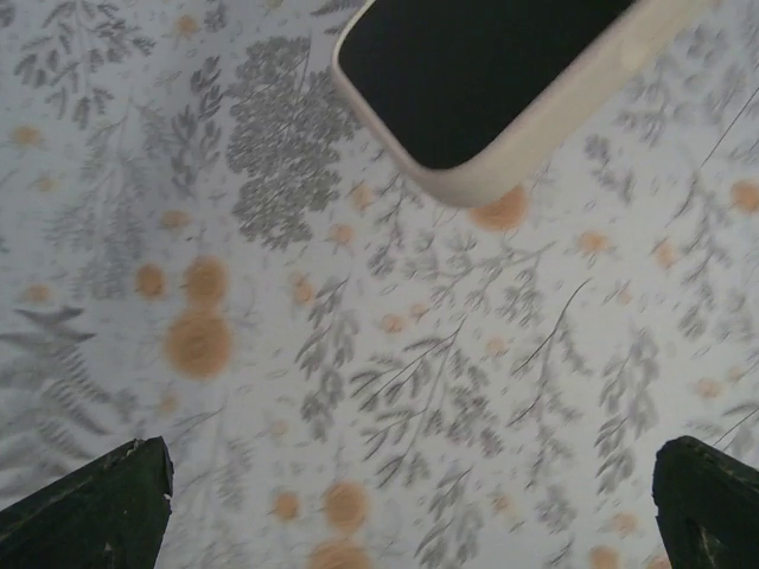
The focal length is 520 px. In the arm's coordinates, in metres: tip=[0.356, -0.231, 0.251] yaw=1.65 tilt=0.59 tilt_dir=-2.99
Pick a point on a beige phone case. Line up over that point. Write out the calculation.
Beige phone case: at (466, 186)
Where the gripper would land: (429, 392)
Error right in the image: about 0.012 m
Error up in the image: about 0.051 m
Image right, in the arm's axes = (cos(yaw), sin(yaw)) = (cos(1.65), sin(1.65)) = (-0.079, 0.997)
Image up, in the arm's axes = (-sin(yaw), cos(yaw)) = (-0.997, -0.079)
Move = error right * image right + error up * image up = 0.012 * (-0.079, 0.997) + 0.051 * (-0.997, -0.079) = (-0.052, 0.008) m
Target = tip + move = (0.356, -0.231) + (-0.052, 0.008) = (0.304, -0.223) m
Distance to move = sqrt((-0.052)^2 + 0.008^2) = 0.053 m
Lined up to begin with (within 0.02 m)? 0.053 >= 0.02, so no
